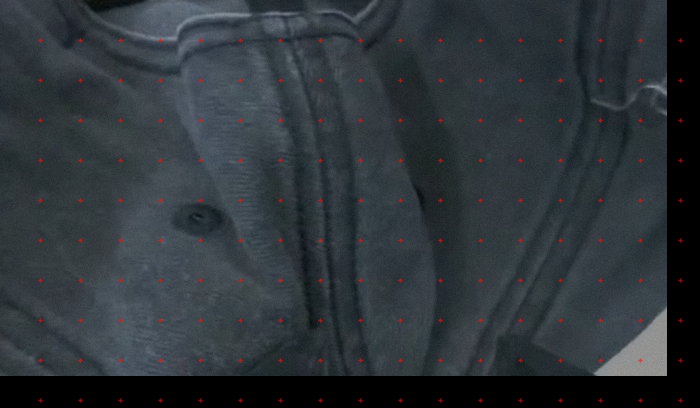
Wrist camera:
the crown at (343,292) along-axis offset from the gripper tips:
0.028 m
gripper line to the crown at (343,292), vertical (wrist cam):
up by 0.002 m
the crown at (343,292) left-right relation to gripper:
left
